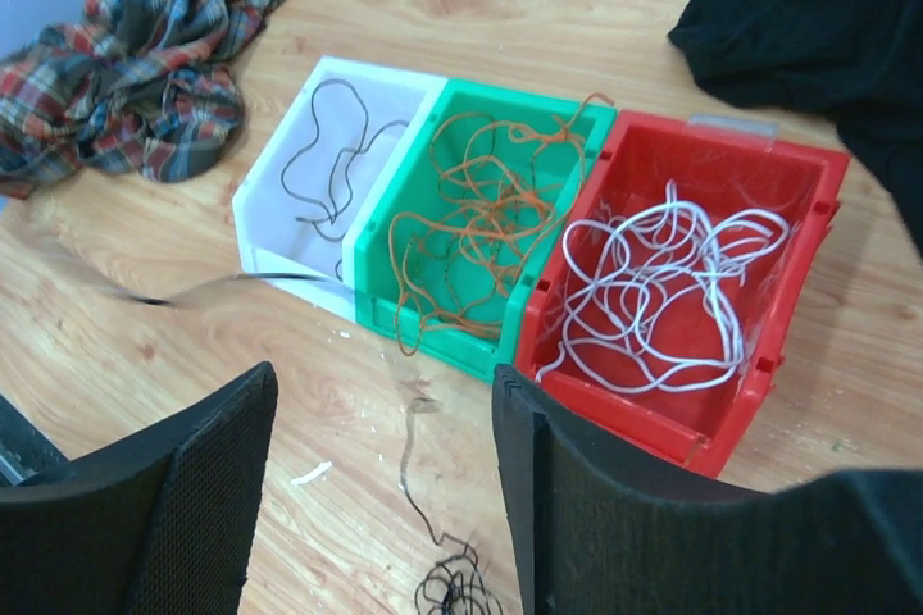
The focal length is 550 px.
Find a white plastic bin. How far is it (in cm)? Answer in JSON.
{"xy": [282, 244], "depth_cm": 46.3}
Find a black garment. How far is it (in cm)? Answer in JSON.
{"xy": [849, 60], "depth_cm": 32.1}
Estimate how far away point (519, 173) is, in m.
0.39
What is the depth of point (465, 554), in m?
0.34
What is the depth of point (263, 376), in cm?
13.0
